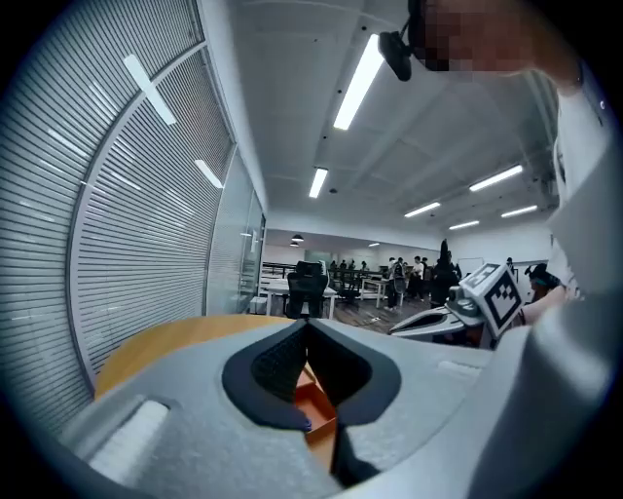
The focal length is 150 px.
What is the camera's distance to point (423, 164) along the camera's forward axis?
2892 mm

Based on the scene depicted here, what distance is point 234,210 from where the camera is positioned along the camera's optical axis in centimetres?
172.8

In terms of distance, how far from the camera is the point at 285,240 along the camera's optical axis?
5208 mm

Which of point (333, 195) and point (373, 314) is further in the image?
point (333, 195)

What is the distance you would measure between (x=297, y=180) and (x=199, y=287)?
3.809m

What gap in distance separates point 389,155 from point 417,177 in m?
1.305

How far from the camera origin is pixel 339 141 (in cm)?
277.6

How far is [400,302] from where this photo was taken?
4.028 m

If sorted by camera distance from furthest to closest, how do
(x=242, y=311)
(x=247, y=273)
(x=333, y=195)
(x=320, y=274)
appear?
(x=333, y=195), (x=247, y=273), (x=242, y=311), (x=320, y=274)

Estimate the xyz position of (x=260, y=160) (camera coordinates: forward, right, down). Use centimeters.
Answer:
(260.4, -100.7, -175.5)

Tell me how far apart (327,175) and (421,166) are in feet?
8.559

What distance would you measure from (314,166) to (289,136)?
3.739 feet

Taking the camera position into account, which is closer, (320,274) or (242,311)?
(320,274)

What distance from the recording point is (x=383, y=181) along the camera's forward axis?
157.09 inches

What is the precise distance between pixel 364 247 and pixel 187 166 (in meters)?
5.585

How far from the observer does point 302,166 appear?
139.08 inches

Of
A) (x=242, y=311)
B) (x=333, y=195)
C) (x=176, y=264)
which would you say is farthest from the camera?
(x=333, y=195)

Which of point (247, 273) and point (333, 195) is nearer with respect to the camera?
point (247, 273)

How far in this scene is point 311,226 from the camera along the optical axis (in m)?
4.779

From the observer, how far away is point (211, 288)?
1.293 meters

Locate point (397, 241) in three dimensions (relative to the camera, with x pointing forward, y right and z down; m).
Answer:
(5.261, 3.399, -0.262)

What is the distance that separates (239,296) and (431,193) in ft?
20.385

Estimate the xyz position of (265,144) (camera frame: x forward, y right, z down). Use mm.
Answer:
(2761, -997, -2265)
